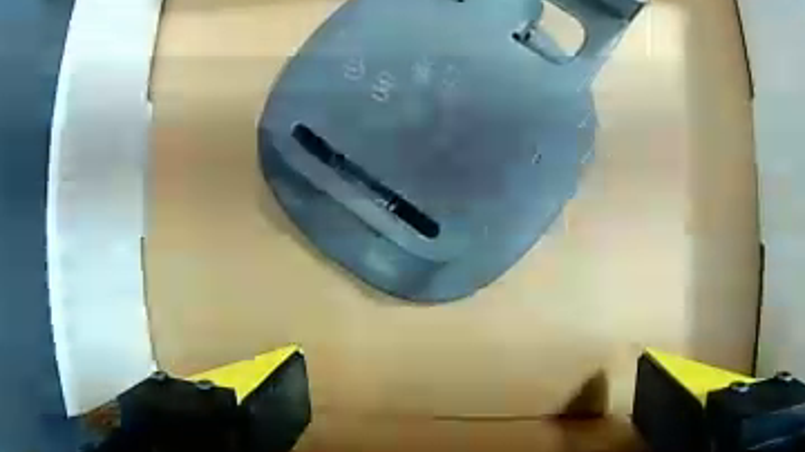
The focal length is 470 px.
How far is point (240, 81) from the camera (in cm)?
12.0
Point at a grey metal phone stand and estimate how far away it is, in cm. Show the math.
Location: (428, 142)
Endpoints: (329, 17), (576, 191)
Span in the image = sqrt((576 - 329)**2 + (191 - 17)**2) = 302 px
Real span ~ 7.0 cm
Distance = focal length * real span / span in the image = 470 * 7.0 / 302 = 10.9 cm
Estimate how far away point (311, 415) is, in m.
0.112
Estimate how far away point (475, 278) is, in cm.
10.8
